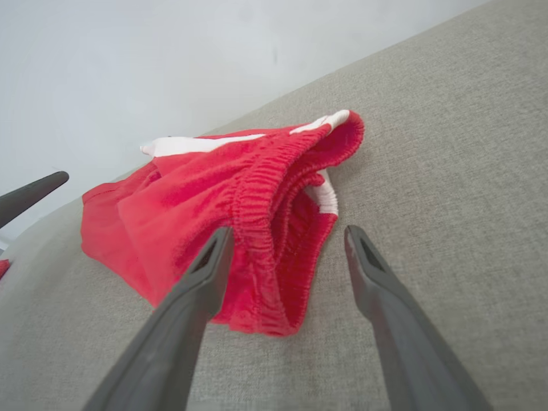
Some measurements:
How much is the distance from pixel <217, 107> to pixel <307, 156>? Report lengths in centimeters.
40.7 centimeters.
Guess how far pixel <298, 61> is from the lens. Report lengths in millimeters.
430 millimeters.
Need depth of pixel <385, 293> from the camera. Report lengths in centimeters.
7.6 centimeters.
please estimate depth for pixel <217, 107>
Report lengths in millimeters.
505 millimeters.
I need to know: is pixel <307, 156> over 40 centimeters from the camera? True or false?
False.
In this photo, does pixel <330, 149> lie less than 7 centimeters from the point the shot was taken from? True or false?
False.
